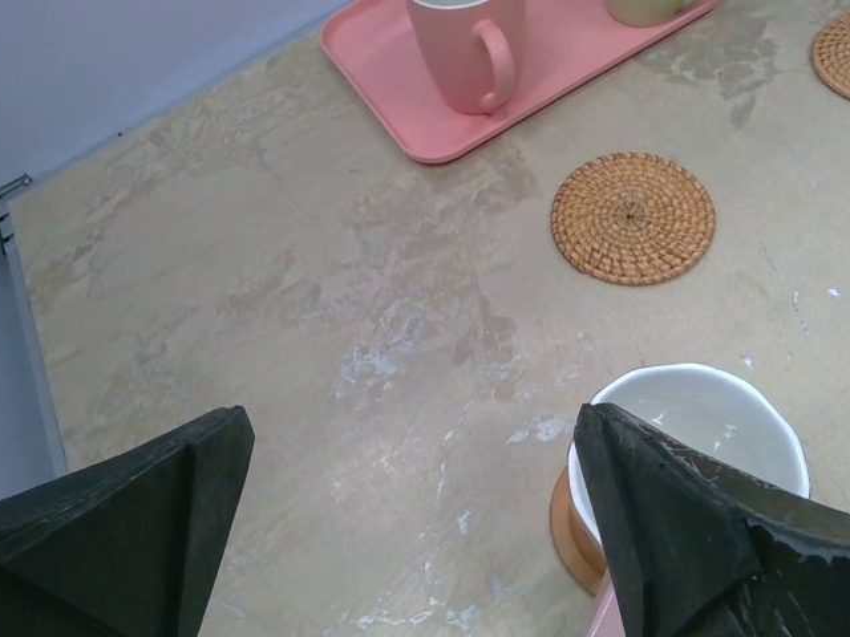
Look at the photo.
Operator: A vertical line starts at the photo's centre and slides sideways. To reach a side edge without ever crossing the pink tray at pixel [579, 43], which way should it slide, right or left?
Robot: left
Operator: To get the woven coaster at pixel [634, 209] out of the picture by the longest sideways route, do I slide it right or left?
Robot: left
